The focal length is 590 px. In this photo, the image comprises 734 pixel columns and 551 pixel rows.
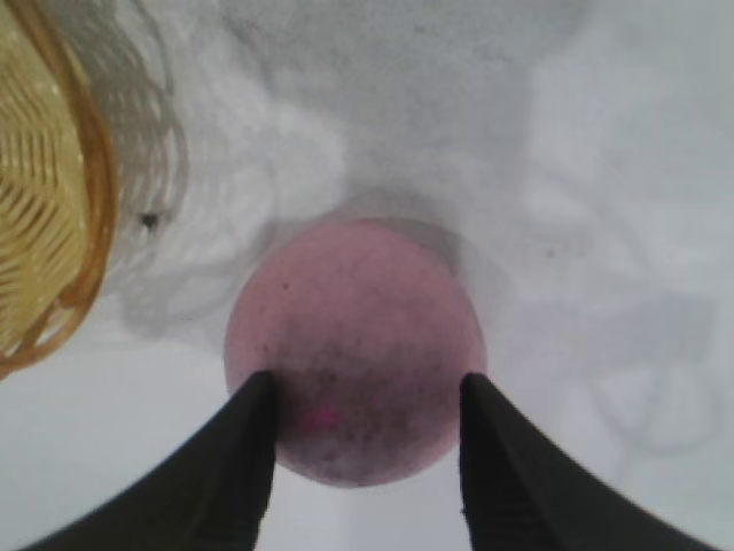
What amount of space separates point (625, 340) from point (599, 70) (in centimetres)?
7.4

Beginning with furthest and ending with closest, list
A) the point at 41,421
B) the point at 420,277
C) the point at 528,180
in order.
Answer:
the point at 41,421
the point at 528,180
the point at 420,277

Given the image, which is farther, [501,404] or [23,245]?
[23,245]

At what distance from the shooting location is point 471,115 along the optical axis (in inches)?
6.07

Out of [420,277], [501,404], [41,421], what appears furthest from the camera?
[41,421]

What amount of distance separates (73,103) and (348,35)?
0.067 m

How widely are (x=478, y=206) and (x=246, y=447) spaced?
9.3cm

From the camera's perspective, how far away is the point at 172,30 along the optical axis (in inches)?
6.03

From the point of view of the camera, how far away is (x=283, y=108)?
0.514 feet

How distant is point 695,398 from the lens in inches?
6.75

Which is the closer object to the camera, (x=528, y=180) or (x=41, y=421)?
(x=528, y=180)

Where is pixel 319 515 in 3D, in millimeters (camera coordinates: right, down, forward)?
(-17, 82, 192)

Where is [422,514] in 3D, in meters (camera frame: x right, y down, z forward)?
(0.017, 0.080, 0.189)

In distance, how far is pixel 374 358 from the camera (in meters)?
0.122

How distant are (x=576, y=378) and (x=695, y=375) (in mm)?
33

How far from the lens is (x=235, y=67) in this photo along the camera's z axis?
6.09 inches

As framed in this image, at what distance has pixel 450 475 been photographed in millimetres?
184

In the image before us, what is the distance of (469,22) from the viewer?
14.8cm

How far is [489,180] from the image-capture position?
6.23 inches

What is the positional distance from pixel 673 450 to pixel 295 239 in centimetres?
12.8

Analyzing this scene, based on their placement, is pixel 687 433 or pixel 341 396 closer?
pixel 341 396

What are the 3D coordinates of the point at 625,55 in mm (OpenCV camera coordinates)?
(63, -52, 148)

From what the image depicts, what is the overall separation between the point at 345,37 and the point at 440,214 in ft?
0.171
